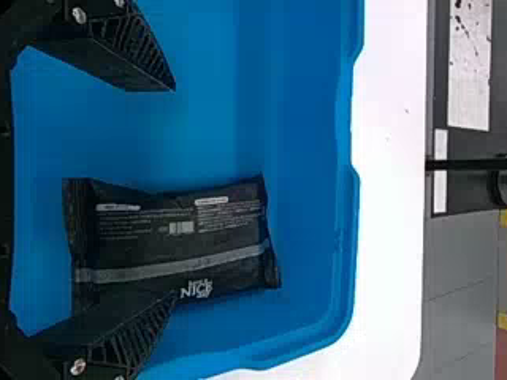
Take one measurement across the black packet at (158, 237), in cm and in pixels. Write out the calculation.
Actual size ≈ 12.5 cm
Endpoints: (70, 246), (267, 227)
Size in pixels = √((267 - 70)² + (246 - 227)²) = 198 px
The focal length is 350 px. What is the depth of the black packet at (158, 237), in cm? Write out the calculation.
Depth = focal length × actual size / size in pixels = 350 × 12.5 / 198 = 22.1 cm
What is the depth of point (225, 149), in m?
0.26
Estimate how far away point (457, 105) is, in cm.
174.6
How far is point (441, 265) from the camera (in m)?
1.71
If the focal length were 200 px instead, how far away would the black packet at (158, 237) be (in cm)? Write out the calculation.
Depth = focal length × actual size / size in pixels = 200 × 12.5 / 198 = 12.6 cm
